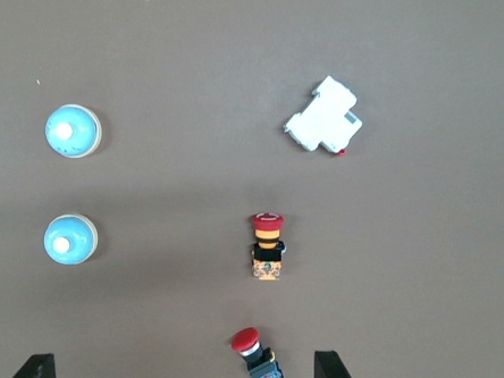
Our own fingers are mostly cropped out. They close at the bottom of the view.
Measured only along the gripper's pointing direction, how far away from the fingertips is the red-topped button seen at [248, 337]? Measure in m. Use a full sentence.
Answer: Ignoring sideways offset, the red-topped button seen at [248, 337] is ahead of the fingertips along the gripper's pointing direction by 0.373 m.
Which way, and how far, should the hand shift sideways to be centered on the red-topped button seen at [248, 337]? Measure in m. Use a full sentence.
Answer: The sideways correction needed to align the end effector with the red-topped button seen at [248, 337] is 0.057 m right.
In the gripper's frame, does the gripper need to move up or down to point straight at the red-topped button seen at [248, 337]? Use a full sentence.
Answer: In the gripper's own frame, the vertical direction toward the red-topped button seen at [248, 337] is down.
